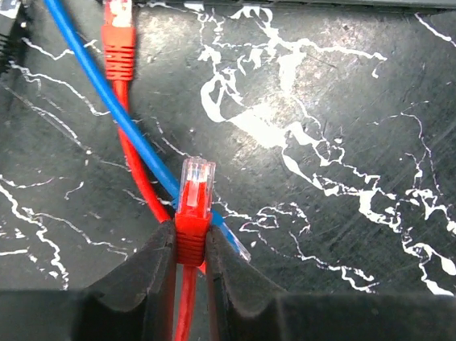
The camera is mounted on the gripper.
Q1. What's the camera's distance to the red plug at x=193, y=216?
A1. The camera is 13.4 centimetres from the red plug at x=193, y=216.

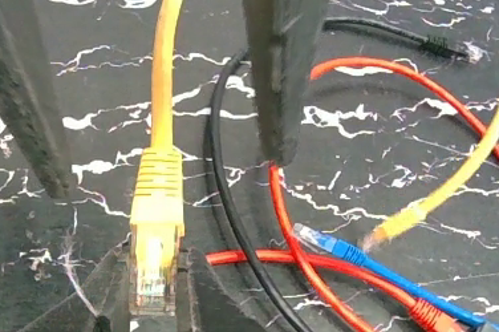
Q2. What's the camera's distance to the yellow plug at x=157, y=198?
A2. The camera is 14.4 centimetres from the yellow plug at x=157, y=198.

